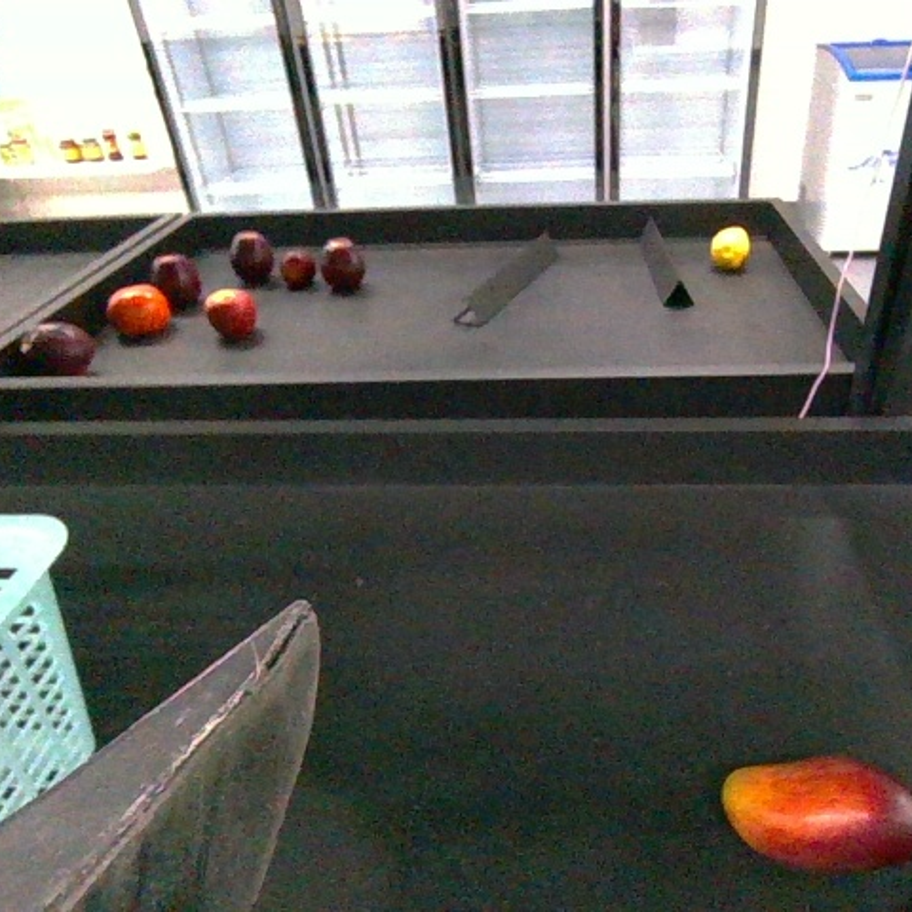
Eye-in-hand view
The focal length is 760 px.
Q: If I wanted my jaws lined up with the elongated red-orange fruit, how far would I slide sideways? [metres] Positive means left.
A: -0.150
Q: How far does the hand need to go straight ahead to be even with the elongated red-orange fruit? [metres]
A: 0.217
